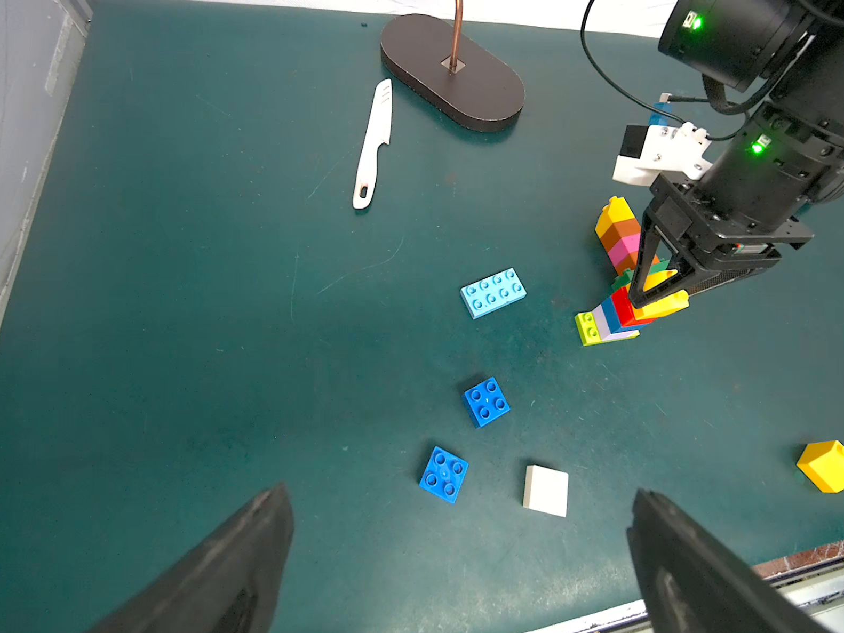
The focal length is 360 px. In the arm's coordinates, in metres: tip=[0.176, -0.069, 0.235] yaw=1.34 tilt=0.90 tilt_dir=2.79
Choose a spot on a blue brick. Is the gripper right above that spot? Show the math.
Blue brick: pixel (447, 470)
Going straight down, the gripper lands at: (420, 491)
Error right in the image ≈ 0.022 m
Error up in the image ≈ 0.015 m
Image right, in the arm's axes = (cos(yaw), sin(yaw)) = (cos(1.34), sin(1.34)) = (0.229, 0.973)
Image up, in the arm's axes = (-sin(yaw), cos(yaw)) = (-0.973, 0.229)
Move = error right × image right + error up × image up = 0.022 × (0.229, 0.973) + 0.015 × (-0.973, 0.229) = (-0.010, 0.025) m
New position = tip + move = (0.176, -0.069) + (-0.010, 0.025) = (0.166, -0.044) m
Distance to move = √((-0.010)² + 0.025²) = 0.027 m
Lined up (within 0.02 m)? 0.027 ≥ 0.02, so no
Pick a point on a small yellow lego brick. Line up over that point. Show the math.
Small yellow lego brick: pixel (828, 463)
Going straight down, the gripper lands at: (420, 491)
Error right in the image ≈ 0.382 m
Error up in the image ≈ 0.022 m
Image right, in the arm's axes = (cos(yaw), sin(yaw)) = (cos(1.34), sin(1.34)) = (0.229, 0.973)
Image up, in the arm's axes = (-sin(yaw), cos(yaw)) = (-0.973, 0.229)
Move = error right × image right + error up × image up = 0.382 × (0.229, 0.973) + 0.022 × (-0.973, 0.229) = (0.066, 0.377) m
New position = tip + move = (0.176, -0.069) + (0.066, 0.377) = (0.242, 0.308) m
Distance to move = √(0.066² + 0.377²) = 0.383 m
Lined up to begin with (within 0.02 m)? 0.383 ≥ 0.02, so no
